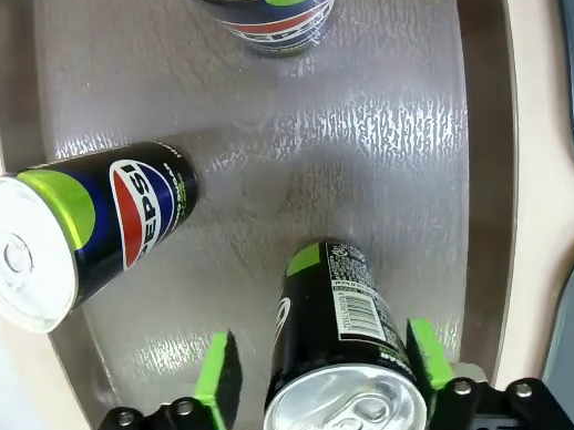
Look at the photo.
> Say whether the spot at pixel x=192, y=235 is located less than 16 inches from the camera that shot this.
yep
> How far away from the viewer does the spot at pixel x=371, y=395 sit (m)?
0.107 metres
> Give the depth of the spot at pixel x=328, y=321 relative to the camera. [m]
0.132 metres
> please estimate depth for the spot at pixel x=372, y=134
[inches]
8.0 inches
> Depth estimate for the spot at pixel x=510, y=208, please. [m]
0.185 metres
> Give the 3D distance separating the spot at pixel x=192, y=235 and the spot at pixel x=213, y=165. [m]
0.043 metres
